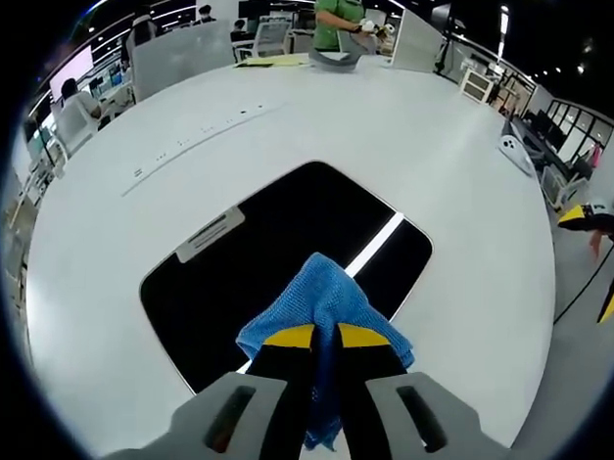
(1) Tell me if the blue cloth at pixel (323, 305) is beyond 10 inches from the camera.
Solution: no
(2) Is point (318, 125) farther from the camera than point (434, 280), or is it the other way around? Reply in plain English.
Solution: Point (318, 125) sits farther back.
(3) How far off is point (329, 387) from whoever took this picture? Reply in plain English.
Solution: 3.3 inches or so.
